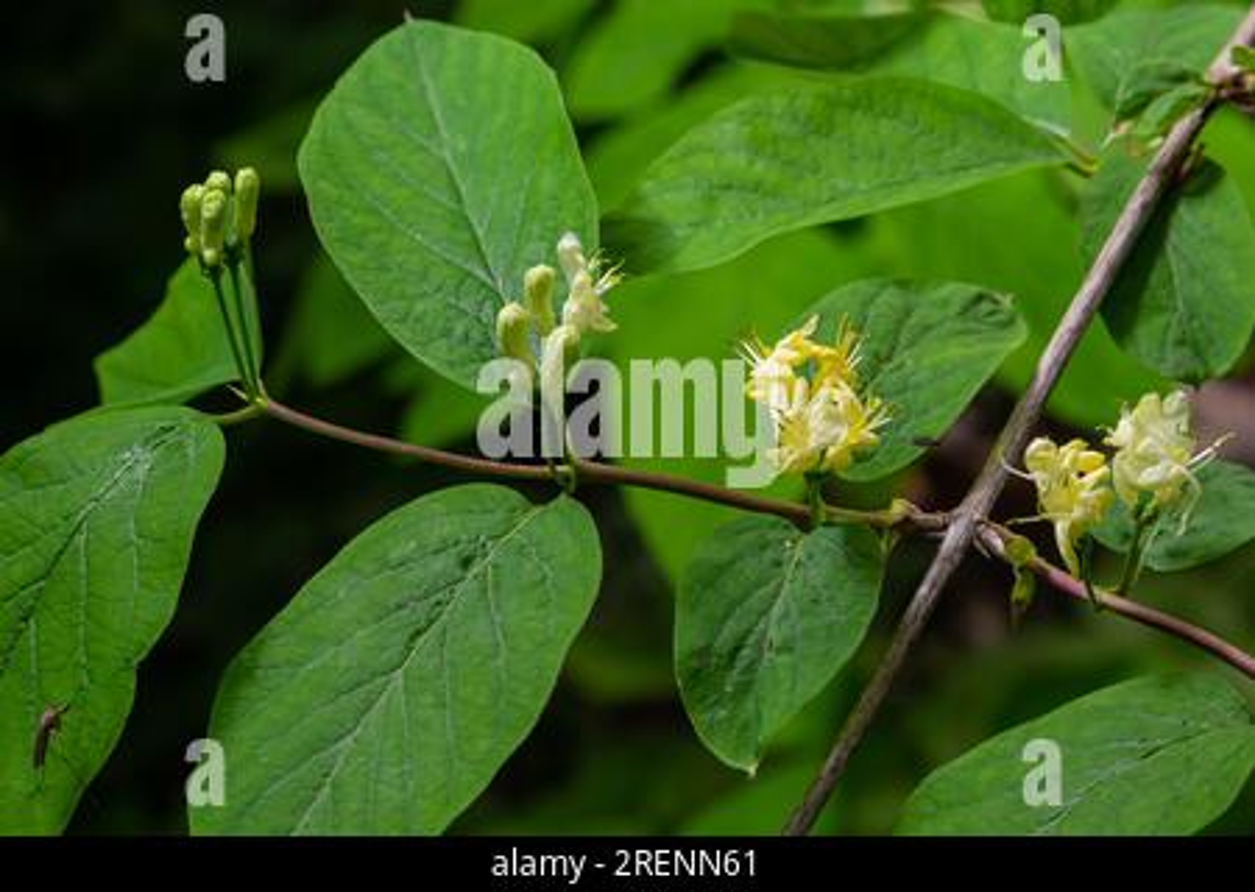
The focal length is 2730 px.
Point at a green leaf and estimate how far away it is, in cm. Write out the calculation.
Pixel: (815, 168)
Opposite edges: (609, 218), (1027, 124)
Apparent span = sqrt((1027 - 609)^2 + (218 - 124)^2) = 428 px
Real span: about 4.8 cm
Distance = focal length * real span / apparent span = 2730 * 4.8 / 428 = 30.6 cm
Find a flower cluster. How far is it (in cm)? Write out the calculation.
Pixel: (1128, 472)
Opposite edges: (1041, 508), (1217, 444)
Apparent span = sqrt((1217 - 1041)^2 + (508 - 444)^2) = 187 px
Real span: about 1.9 cm
Distance = focal length * real span / apparent span = 2730 * 1.9 / 187 = 27.7 cm
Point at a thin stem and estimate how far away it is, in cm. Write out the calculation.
Pixel: (230, 327)
Opposite edges: (213, 268), (252, 394)
Apparent span = sqrt((252 - 213)^2 + (394 - 268)^2) = 132 px
Real span: about 1.4 cm
Distance = focal length * real span / apparent span = 2730 * 1.4 / 132 = 29.0 cm
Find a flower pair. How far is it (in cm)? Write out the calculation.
Pixel: (812, 400)
Opposite edges: (790, 333), (840, 469)
Apparent span = sqrt((840 - 790)^2 + (469 - 333)^2) = 145 px
Real span: about 1.5 cm
Distance = focal length * real span / apparent span = 2730 * 1.5 / 145 = 28.2 cm
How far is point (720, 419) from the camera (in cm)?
30.6
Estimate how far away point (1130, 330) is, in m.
0.304
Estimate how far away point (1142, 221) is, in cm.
30.7
